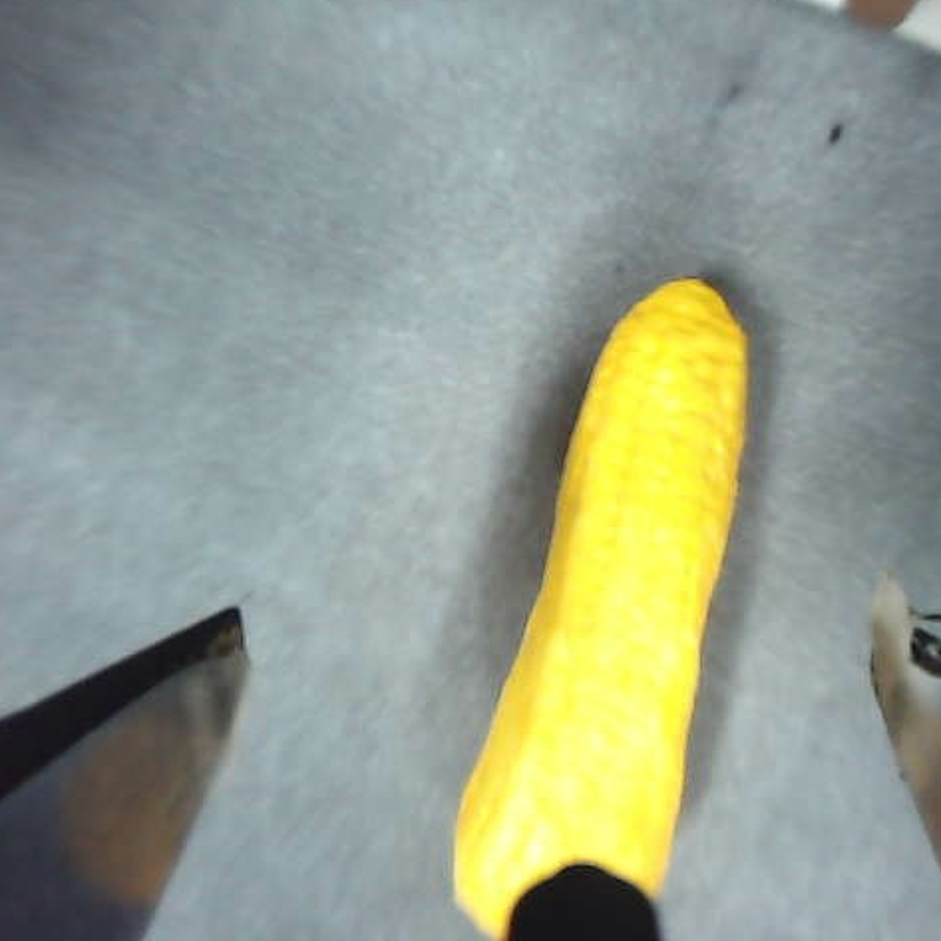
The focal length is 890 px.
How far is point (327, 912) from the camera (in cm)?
20.7
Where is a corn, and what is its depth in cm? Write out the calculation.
Pixel: (633, 621)
Opposite edges: (557, 868), (675, 280)
Apparent span = √((675 - 557)² + (868 - 280)²) = 600 px
Real span ≈ 11.5 cm
Depth = focal length × real span / apparent span = 890 × 11.5 / 600 = 17.1 cm
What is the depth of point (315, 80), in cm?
21.0
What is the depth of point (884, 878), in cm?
19.9
